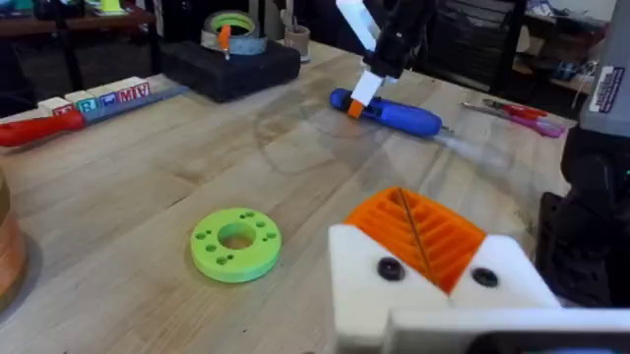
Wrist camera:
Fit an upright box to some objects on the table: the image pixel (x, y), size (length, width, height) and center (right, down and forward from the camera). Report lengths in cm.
1. green plastic disc: [233, 245], [8.4, 8.1, 2.0], [-7.8, 7.0, 35.7] cm

